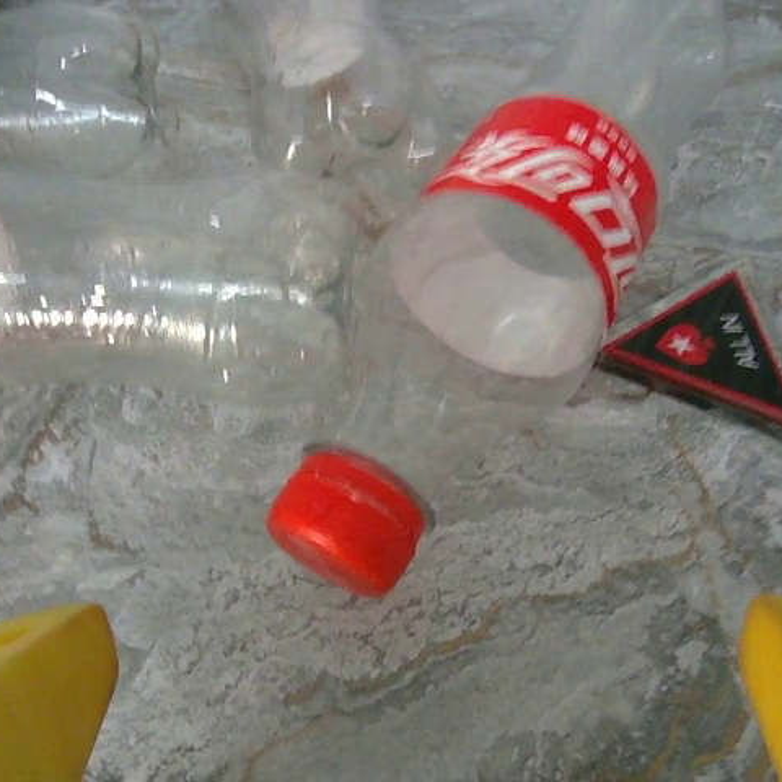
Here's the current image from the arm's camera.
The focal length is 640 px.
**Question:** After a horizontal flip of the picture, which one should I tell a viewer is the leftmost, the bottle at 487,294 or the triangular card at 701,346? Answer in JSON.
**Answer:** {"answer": "the triangular card"}

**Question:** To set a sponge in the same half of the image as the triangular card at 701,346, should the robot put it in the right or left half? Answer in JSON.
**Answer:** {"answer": "right"}

